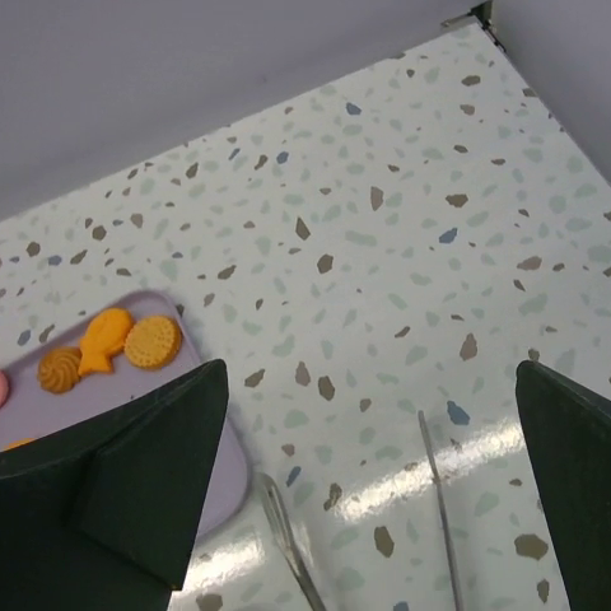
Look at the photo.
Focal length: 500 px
The sideways correction needed to align the end effector with the lilac tray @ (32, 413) is 28.9 centimeters left.
Along the tool axis, the lilac tray sits beyond the tool tip by 12.0 centimeters.
